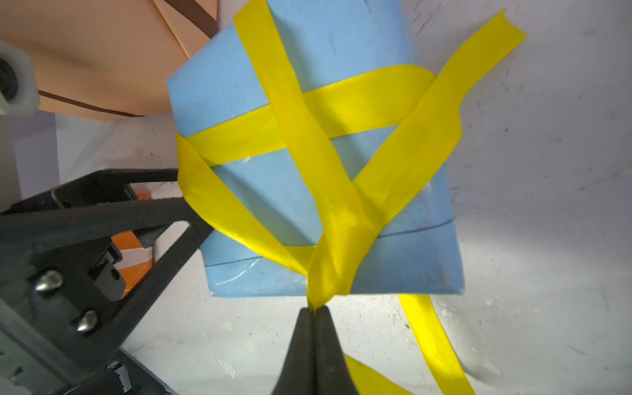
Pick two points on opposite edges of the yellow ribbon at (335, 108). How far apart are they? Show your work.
True span: about 10.1 cm
Edge pixels: (240, 38), (430, 177)
Apparent span = sqrt((430 - 240)^2 + (177 - 38)^2) = 235 px
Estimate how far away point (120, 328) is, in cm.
9.5
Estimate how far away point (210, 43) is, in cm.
11.8
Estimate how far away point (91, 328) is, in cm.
8.9
